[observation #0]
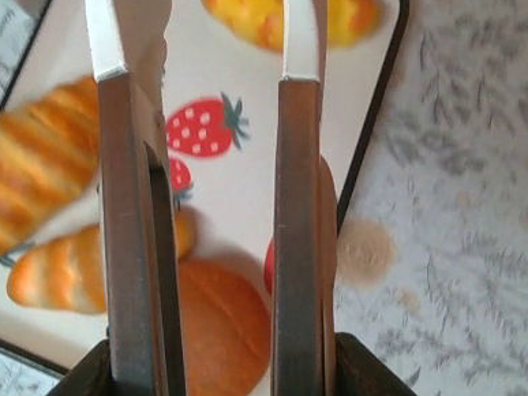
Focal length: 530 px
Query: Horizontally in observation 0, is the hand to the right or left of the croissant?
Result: right
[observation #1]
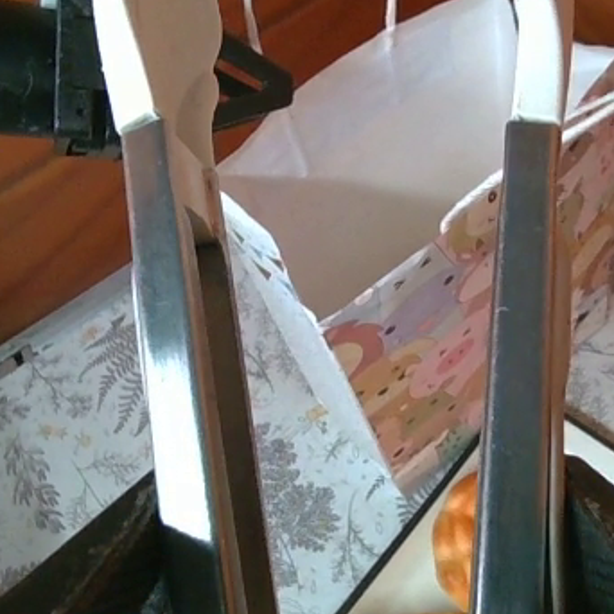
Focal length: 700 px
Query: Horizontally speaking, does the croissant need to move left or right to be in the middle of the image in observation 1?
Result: left
